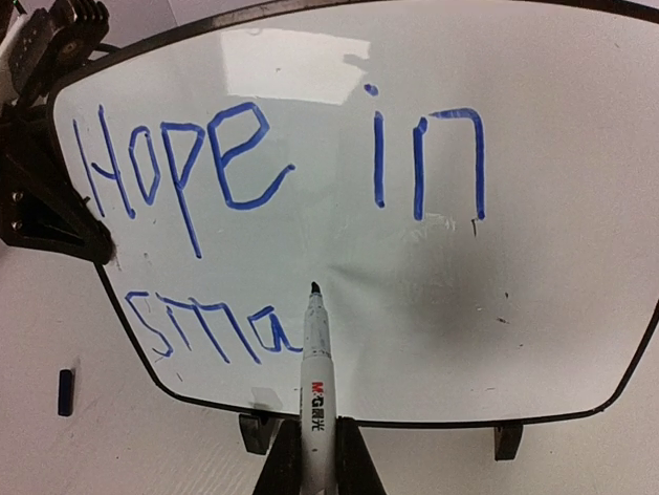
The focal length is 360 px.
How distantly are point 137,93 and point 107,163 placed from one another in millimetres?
38

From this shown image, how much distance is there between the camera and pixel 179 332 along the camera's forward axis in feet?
0.603

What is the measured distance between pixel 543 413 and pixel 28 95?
13.06 inches

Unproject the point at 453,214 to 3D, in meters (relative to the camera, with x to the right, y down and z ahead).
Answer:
(0.045, -0.012, 0.127)

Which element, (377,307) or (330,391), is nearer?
(330,391)

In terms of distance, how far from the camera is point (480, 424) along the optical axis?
18.1 centimetres

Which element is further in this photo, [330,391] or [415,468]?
[415,468]

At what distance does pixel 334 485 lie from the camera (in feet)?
0.232

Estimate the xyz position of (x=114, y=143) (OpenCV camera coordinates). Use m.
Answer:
(-0.094, -0.046, 0.135)

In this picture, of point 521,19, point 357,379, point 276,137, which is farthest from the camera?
point 357,379

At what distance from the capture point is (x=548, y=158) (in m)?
0.110

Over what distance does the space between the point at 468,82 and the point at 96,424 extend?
1.097ft

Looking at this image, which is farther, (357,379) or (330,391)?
(357,379)

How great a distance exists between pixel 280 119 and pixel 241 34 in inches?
1.33

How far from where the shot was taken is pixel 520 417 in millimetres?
175

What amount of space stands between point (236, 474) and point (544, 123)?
0.852 feet

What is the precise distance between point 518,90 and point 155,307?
19.4 cm

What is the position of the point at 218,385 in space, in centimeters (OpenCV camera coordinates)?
(-6.7, 8.3, 20.1)

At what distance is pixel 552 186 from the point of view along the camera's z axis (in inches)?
4.50

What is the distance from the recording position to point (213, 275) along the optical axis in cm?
15.9

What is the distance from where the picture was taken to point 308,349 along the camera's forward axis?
0.107 meters

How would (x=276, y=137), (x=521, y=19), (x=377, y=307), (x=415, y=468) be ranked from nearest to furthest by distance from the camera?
(x=521, y=19), (x=276, y=137), (x=377, y=307), (x=415, y=468)

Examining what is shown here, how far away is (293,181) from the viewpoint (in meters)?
0.131
